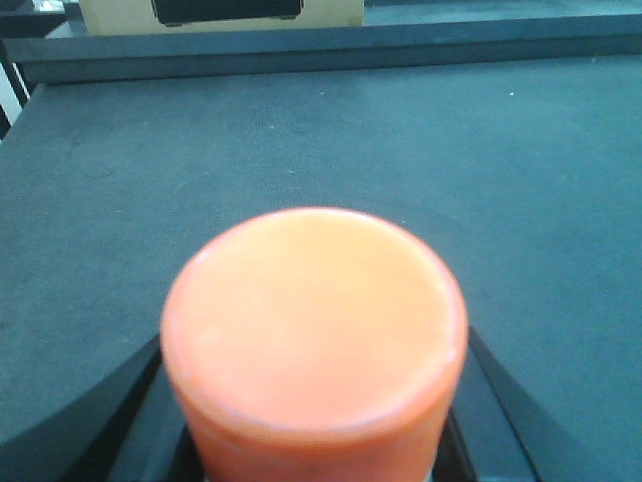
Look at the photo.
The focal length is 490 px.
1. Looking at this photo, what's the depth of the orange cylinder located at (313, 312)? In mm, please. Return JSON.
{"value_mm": 83}
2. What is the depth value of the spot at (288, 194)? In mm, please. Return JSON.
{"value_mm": 634}
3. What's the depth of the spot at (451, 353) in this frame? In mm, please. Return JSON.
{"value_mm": 76}
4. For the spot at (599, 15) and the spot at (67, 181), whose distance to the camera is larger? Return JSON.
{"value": "spot at (599, 15)"}
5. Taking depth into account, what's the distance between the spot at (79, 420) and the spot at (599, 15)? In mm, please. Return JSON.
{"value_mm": 1000}
